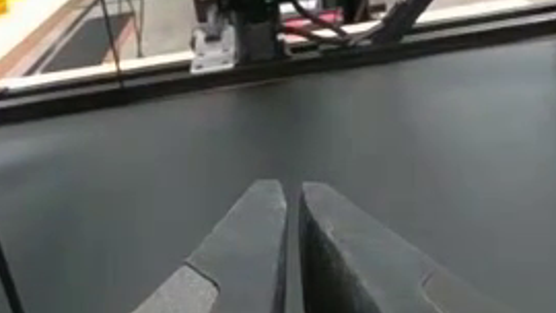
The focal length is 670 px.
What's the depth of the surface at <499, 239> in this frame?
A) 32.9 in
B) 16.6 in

B

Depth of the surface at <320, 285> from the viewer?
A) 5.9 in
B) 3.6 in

B

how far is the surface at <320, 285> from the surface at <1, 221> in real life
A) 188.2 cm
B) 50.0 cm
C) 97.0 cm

B

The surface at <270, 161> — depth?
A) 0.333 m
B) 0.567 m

B

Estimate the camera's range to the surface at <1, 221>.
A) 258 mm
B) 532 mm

B

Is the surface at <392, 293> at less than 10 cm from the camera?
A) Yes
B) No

A

